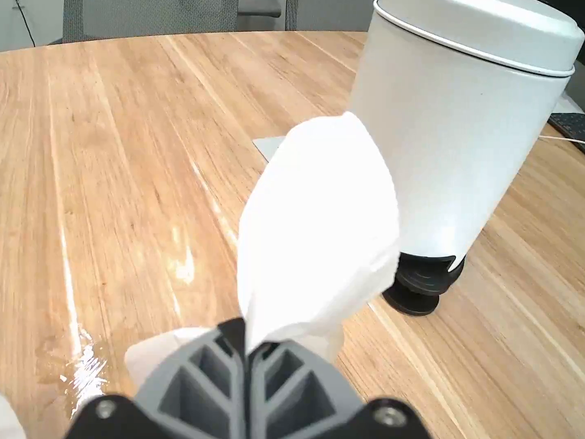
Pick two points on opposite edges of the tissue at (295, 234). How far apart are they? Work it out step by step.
Actual span ≈ 5.1 cm
Endpoints: (238, 233), (398, 238)
Span in the image = sqrt((398 - 238)^2 + (238 - 233)^2) = 160 px
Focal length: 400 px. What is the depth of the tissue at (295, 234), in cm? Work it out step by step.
Distance = focal length * actual span / span in the image = 400 * 5.1 / 160 = 12.7 cm
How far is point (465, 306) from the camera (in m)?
0.391
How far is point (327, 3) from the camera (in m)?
1.108
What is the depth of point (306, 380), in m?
0.092
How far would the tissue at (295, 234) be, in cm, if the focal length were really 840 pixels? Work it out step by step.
Distance = focal length * actual span / span in the image = 840 * 5.1 / 160 = 26.8 cm
